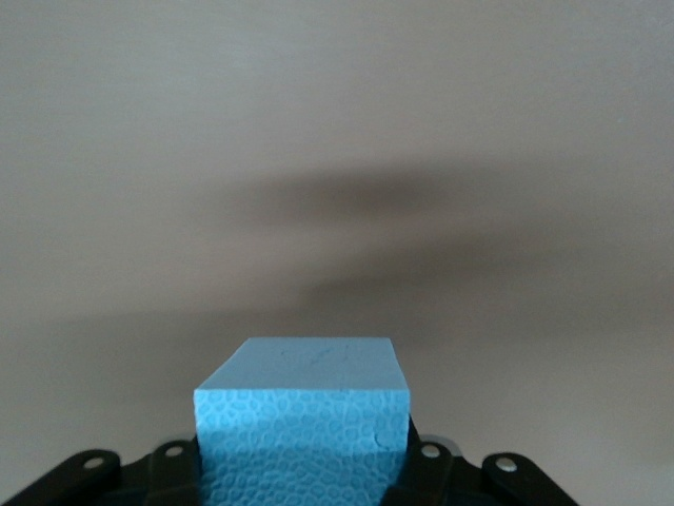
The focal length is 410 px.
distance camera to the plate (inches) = plate not found
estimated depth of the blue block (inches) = 4.4
